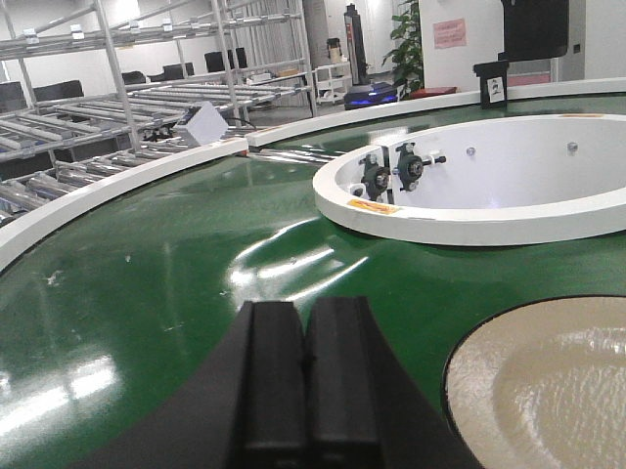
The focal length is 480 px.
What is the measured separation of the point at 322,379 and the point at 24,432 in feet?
1.304

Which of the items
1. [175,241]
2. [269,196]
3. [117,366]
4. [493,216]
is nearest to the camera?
[117,366]

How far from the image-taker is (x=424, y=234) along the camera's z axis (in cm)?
58.0

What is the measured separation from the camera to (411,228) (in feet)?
1.928

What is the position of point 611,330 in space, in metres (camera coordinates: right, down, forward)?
(0.215, 0.083, 0.340)

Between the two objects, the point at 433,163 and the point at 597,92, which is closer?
the point at 433,163

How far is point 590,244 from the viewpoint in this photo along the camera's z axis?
0.522 m

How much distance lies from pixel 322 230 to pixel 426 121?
2.821ft

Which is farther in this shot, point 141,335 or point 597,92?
point 597,92

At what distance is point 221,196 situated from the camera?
3.116 ft

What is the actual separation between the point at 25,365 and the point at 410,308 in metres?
0.382

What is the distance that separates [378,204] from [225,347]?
22.15 inches

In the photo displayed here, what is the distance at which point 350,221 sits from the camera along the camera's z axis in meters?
0.661

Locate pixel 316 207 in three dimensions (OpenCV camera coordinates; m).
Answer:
(0.019, -0.009, 0.797)

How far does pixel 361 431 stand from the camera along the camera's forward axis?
77mm

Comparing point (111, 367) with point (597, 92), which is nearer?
point (111, 367)

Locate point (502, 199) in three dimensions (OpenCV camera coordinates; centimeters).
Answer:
(44.1, -3.0, 108.1)

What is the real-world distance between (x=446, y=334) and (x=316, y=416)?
357mm

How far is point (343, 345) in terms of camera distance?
97mm

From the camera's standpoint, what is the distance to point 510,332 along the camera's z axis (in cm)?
34.6

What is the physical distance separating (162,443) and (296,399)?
0.98 inches

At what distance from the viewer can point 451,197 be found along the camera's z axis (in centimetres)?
109.8

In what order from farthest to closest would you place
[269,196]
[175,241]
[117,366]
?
[269,196] → [175,241] → [117,366]
